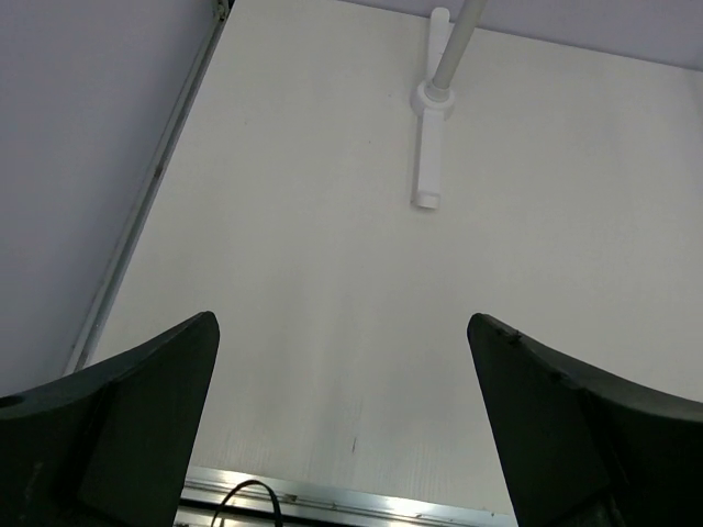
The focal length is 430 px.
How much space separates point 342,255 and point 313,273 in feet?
0.137

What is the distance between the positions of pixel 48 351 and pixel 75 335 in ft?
0.095

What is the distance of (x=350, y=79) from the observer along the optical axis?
0.630 m

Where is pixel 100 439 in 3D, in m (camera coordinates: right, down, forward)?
(-0.047, 0.032, 0.078)

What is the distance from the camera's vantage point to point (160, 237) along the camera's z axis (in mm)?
502

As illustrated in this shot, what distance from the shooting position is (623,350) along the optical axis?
499mm

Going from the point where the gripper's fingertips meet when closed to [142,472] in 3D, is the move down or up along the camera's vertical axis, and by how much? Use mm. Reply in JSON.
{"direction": "down", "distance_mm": 26}

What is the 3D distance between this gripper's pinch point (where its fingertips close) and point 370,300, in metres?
0.347

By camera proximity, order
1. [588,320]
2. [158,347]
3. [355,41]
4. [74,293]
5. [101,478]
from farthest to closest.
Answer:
[355,41], [588,320], [74,293], [158,347], [101,478]

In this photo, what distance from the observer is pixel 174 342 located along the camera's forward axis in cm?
11.2

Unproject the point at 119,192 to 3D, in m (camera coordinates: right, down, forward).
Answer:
(-0.284, -0.091, 0.516)

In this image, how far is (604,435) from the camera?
0.072 meters

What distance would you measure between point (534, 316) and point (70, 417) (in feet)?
1.673

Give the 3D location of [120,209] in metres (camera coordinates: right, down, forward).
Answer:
(-0.286, -0.072, 0.522)

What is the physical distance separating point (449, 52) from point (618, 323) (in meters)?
0.393

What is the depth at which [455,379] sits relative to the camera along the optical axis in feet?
1.535

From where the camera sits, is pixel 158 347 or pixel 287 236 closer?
pixel 158 347

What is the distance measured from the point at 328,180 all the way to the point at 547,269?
0.979ft

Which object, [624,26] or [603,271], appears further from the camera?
[624,26]

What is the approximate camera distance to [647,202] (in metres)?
0.591

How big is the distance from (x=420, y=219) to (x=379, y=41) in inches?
12.68

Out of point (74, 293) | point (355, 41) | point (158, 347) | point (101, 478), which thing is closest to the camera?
point (101, 478)

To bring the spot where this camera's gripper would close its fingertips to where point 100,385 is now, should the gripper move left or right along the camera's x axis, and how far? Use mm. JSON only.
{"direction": "left", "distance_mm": 48}

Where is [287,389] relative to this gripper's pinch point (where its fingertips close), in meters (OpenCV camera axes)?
(-0.067, 0.108, 0.298)

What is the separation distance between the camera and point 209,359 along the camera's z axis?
13.8cm

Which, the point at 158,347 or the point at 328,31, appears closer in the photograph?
the point at 158,347

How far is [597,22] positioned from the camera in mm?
671
